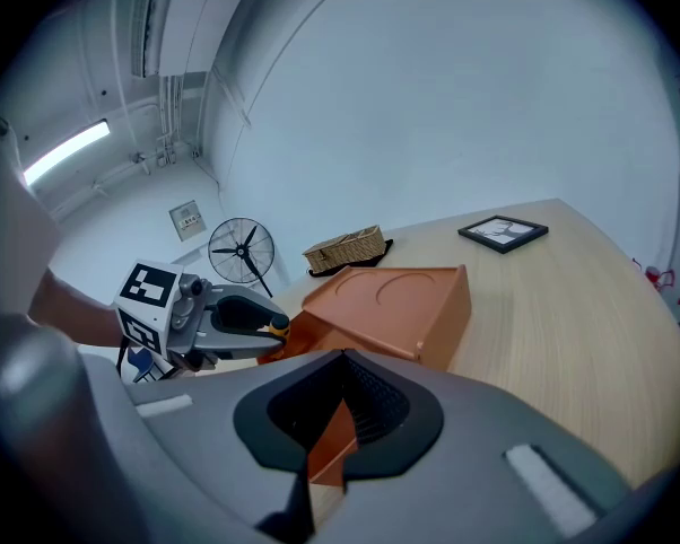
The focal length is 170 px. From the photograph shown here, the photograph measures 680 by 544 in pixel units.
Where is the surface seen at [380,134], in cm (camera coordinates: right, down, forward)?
(17.8, -62.5, 63.6)

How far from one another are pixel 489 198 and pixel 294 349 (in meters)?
0.810

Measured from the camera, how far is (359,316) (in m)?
0.220

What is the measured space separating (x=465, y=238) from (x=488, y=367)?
388 mm

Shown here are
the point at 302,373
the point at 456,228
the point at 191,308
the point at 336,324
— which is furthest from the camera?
the point at 456,228

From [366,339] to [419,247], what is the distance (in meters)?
0.416

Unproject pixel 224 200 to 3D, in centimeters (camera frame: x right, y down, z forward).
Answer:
(-198.8, -121.3, 248.1)

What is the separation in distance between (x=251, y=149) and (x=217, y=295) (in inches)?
70.27

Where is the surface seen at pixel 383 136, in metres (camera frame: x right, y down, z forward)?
(0.191, -0.613, 0.629)

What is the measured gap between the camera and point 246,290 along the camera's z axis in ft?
0.724

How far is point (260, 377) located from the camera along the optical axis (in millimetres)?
63

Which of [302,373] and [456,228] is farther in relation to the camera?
[456,228]

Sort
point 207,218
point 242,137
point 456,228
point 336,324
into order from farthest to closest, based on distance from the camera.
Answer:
1. point 207,218
2. point 242,137
3. point 456,228
4. point 336,324

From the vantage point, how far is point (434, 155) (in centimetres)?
54.8

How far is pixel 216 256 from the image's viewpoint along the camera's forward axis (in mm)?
1775

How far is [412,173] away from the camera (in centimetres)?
64.8

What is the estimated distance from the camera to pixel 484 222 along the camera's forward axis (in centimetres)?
41.5

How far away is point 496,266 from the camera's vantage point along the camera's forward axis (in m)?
0.255

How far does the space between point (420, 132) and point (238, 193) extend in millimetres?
2264

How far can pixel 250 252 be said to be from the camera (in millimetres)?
1974

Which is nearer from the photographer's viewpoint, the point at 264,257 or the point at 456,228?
the point at 456,228

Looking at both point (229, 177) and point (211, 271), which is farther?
point (211, 271)

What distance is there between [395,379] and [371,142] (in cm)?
91.3
